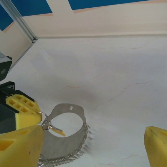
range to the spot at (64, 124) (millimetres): 434
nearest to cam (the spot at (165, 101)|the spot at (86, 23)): spot at (165, 101)
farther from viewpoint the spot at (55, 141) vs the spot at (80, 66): spot at (80, 66)
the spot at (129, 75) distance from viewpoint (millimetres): 459
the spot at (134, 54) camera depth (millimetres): 510
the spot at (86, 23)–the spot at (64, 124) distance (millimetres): 485
